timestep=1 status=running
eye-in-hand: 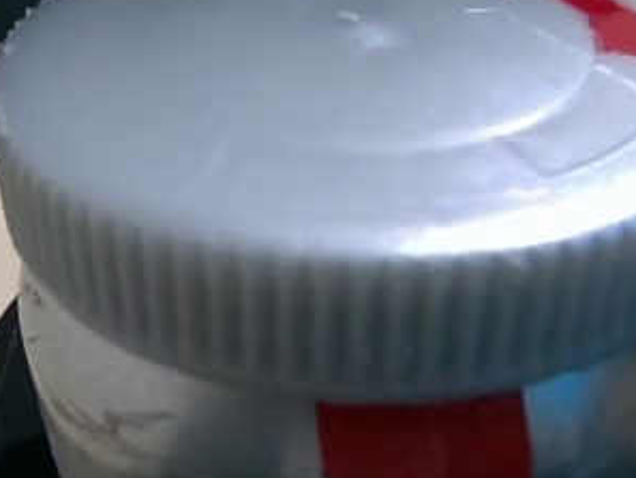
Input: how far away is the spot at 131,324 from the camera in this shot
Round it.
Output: 6cm
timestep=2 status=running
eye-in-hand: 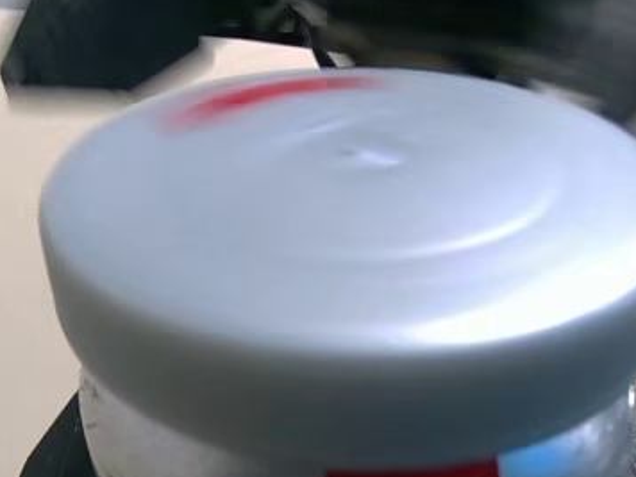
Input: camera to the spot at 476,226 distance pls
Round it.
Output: 7cm
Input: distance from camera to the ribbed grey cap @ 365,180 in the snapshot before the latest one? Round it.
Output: 6cm
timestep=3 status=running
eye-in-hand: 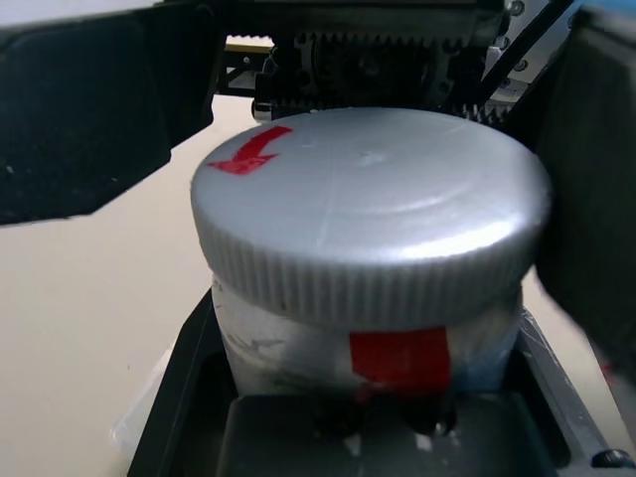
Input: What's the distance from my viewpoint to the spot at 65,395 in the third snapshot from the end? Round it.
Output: 7cm
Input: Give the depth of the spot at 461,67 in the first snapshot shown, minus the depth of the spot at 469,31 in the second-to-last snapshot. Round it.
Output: -10cm
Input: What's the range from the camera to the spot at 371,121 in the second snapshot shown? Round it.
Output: 8cm
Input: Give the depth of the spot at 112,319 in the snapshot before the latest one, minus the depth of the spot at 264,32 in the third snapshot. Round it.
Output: -4cm
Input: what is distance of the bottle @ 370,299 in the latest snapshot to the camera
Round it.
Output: 5cm
